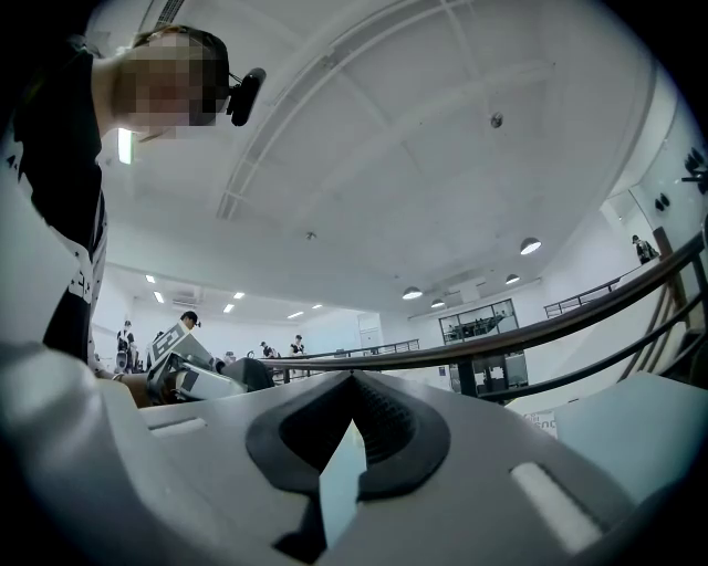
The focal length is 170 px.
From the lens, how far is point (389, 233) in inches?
153.50

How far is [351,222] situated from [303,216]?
1.010 metres

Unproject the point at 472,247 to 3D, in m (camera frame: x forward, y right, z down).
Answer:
(4.473, 3.708, -1.262)

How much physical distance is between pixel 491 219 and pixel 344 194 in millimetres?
3765

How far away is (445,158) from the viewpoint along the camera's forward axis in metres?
2.191

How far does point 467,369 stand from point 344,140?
2849 millimetres

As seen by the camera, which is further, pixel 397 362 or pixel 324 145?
pixel 324 145

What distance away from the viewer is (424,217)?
346.2 centimetres

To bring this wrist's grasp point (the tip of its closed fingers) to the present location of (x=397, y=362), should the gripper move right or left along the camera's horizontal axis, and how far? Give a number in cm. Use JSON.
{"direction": "right", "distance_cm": 21.3}

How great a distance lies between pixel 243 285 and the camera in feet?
9.646

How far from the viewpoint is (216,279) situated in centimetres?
255.6

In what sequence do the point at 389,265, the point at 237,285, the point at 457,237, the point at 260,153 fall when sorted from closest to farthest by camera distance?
the point at 260,153 → the point at 237,285 → the point at 457,237 → the point at 389,265

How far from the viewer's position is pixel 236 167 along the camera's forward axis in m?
1.754

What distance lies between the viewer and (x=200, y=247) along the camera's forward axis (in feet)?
7.538

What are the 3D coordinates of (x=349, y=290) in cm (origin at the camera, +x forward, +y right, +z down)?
(474.6, -13.5, 7.8)

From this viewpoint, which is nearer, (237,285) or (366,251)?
(237,285)

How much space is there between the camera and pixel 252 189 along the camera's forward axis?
232.4cm

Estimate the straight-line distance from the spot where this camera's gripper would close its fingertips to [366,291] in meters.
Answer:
5.110

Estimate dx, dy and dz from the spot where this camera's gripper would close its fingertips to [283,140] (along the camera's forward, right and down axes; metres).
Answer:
(1.660, -0.962, -2.087)

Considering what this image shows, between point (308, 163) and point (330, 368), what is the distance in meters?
2.755

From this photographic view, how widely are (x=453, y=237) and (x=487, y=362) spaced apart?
19.284 ft

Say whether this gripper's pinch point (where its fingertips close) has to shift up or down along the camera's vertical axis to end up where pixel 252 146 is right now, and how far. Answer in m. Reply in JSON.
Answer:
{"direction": "up", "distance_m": 1.874}

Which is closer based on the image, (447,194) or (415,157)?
(415,157)

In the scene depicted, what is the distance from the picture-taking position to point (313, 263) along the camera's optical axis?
3.910 metres

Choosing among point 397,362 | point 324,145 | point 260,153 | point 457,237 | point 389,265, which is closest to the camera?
point 397,362

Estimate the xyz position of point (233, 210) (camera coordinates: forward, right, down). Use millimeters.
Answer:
(2462, -2150, -1385)

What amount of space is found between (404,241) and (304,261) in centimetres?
257.2
